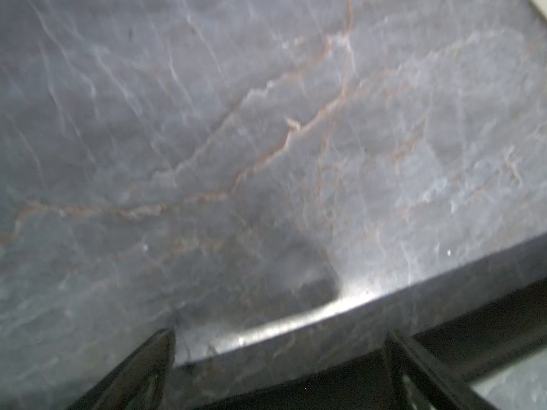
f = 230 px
(1) Which object, pixel (396,153) or pixel (389,343), has more distance to the camera? Answer in a sentence.
Solution: Of pixel (396,153) and pixel (389,343), the one sitting further away is pixel (396,153).
(2) Pixel (79,262) vs pixel (497,291), which is nearer the lens? Answer in a sentence.
Solution: In the comparison between pixel (79,262) and pixel (497,291), the closer to the camera is pixel (79,262).
(3) How far is it from pixel (516,396) over to pixel (497,291), in mm? No need to be exact. Answer in a sentence.
Solution: Going straight from pixel (516,396) to pixel (497,291) covers 76 millimetres.
(4) farther from camera: pixel (395,172) than pixel (516,396)? True or false?
Solution: false
(5) Let me know the depth of pixel (209,381). (Unit: mm) No need to be exact. Answer in a sentence.
Solution: In this image, the depth of pixel (209,381) is roughly 103 millimetres.
